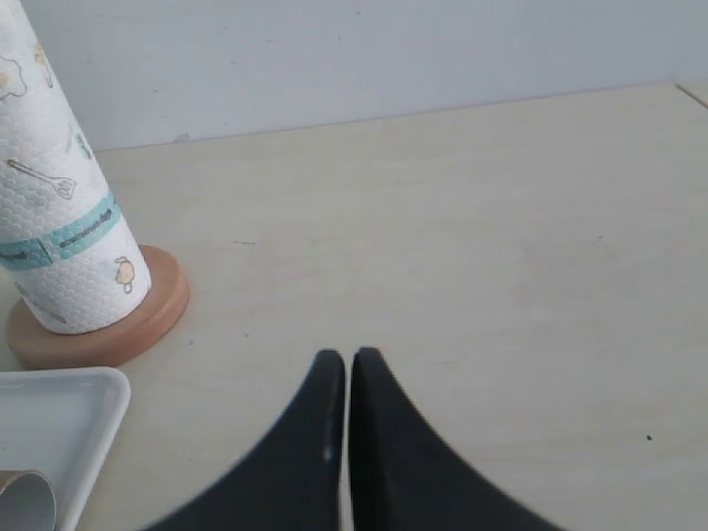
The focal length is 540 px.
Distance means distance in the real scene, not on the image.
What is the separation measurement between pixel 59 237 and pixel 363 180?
0.29 metres

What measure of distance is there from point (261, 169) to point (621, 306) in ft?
1.24

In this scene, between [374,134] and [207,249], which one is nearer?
[207,249]

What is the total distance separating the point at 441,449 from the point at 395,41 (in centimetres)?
57.9

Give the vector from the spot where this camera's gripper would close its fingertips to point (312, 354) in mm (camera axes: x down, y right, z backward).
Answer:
(42, -26, -240)

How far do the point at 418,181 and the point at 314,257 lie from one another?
14.2 cm

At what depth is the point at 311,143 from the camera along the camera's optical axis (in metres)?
0.63

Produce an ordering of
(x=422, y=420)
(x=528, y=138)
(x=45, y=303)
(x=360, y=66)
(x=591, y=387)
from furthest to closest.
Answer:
(x=360, y=66) > (x=528, y=138) > (x=45, y=303) > (x=591, y=387) > (x=422, y=420)

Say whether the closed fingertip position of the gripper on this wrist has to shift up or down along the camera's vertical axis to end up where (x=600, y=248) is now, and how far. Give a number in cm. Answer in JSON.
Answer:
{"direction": "up", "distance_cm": 2.8}

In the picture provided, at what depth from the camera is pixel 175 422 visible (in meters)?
0.33

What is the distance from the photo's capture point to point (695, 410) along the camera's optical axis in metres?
0.29

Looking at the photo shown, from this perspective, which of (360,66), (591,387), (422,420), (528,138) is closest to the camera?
(422,420)

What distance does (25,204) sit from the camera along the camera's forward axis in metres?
0.31

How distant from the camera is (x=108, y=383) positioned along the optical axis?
35.5 cm

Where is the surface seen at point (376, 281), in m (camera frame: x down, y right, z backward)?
(0.030, 0.018, -0.412)

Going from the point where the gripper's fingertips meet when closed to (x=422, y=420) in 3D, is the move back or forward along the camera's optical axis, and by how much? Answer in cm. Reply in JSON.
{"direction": "back", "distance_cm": 3.2}

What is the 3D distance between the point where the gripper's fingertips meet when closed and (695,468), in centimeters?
23.5

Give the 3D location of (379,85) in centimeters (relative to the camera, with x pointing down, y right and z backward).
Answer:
(-18.1, 3.2, -63.0)

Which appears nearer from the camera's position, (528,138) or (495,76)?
(528,138)

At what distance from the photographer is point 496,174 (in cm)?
51.8

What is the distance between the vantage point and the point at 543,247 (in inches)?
16.54

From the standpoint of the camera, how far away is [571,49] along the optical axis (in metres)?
0.61

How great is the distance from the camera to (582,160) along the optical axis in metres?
0.52

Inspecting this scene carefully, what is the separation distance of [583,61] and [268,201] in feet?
1.27

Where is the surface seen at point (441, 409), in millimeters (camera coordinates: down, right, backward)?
(96, 51, -313)

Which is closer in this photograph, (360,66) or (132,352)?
(132,352)

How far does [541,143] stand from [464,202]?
13.3 cm
